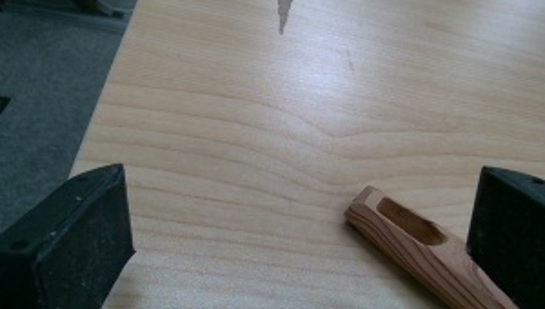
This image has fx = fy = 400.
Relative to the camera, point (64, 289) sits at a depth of 6.3 cm.
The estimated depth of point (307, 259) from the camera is 12.4 cm.
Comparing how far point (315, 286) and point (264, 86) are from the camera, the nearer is point (315, 286).
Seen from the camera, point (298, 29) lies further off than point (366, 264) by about 8.1 cm.
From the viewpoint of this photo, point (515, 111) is 20.5 cm away.
